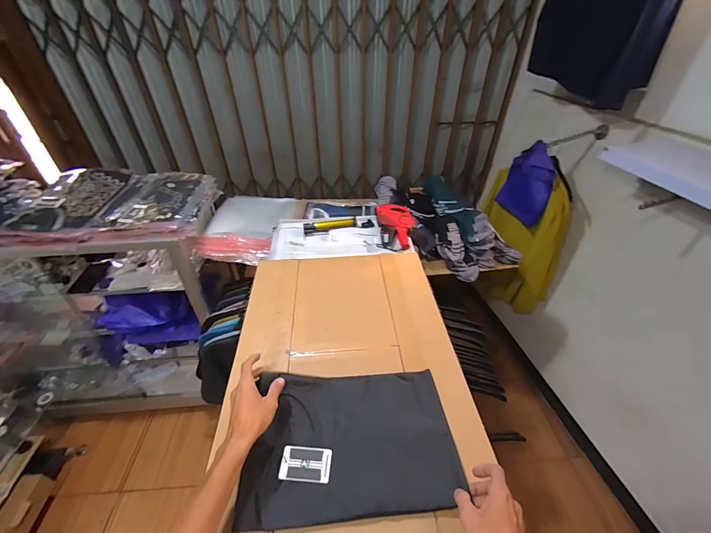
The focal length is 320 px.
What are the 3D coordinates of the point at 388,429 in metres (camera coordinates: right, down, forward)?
(0.063, 0.306, 0.598)

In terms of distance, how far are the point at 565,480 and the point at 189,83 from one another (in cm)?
278.0

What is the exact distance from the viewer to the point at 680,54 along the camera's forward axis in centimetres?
112.4

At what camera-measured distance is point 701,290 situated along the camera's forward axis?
1.12m

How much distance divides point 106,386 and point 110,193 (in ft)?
3.33

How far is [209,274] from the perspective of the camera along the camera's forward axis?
1487 mm

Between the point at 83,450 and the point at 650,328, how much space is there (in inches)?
99.10

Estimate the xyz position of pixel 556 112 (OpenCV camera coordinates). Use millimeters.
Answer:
(984, -755, 1564)

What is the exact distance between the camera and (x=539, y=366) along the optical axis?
1684 millimetres

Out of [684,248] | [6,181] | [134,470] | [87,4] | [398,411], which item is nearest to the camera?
[398,411]

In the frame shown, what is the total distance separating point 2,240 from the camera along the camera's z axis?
0.94 metres

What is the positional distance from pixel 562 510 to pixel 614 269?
1029 millimetres

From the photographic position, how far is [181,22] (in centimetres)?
169.0

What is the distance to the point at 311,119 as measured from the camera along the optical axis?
79.48 inches

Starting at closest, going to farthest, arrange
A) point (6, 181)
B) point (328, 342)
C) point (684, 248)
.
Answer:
point (328, 342)
point (6, 181)
point (684, 248)

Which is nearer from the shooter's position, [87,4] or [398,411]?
[398,411]

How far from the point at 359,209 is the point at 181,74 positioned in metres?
1.39

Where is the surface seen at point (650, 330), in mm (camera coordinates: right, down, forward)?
(1162, 251, 1257)

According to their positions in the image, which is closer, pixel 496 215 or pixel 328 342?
pixel 328 342

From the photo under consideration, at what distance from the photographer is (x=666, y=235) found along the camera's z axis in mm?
1195

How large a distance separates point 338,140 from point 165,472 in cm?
201.0

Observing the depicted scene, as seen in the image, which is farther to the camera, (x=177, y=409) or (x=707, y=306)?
(x=177, y=409)

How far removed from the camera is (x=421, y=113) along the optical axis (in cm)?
202.6
